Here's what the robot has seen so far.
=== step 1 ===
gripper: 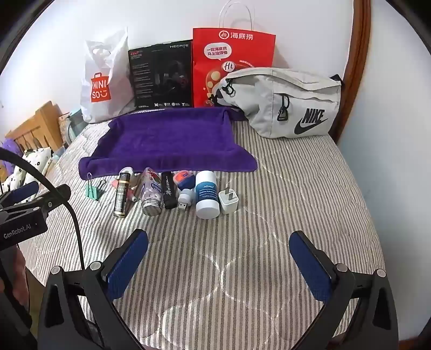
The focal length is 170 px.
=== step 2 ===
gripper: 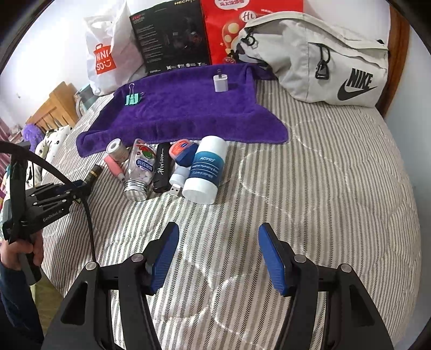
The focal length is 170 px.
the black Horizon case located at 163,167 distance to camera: 20.6cm
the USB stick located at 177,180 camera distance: 18.1cm
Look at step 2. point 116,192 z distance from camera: 20.9cm
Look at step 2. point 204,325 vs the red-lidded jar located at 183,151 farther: the red-lidded jar located at 183,151
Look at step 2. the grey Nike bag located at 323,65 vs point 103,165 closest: the grey Nike bag located at 323,65
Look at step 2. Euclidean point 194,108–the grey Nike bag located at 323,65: 24.4cm
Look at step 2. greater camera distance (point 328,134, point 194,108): point 194,108
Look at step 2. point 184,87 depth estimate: 32.2cm
